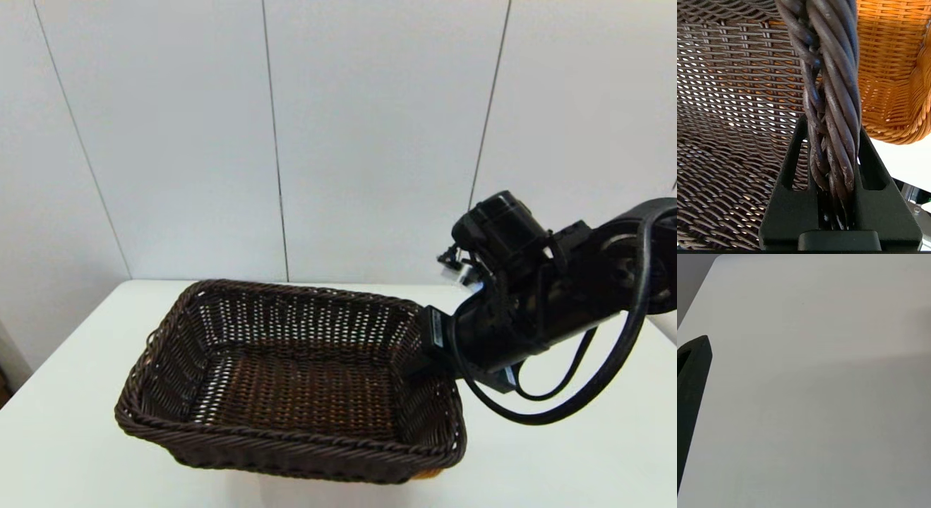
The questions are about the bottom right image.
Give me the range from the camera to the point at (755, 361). ~458 mm.
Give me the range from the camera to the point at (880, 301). ~513 mm.
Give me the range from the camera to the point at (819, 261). ~634 mm.
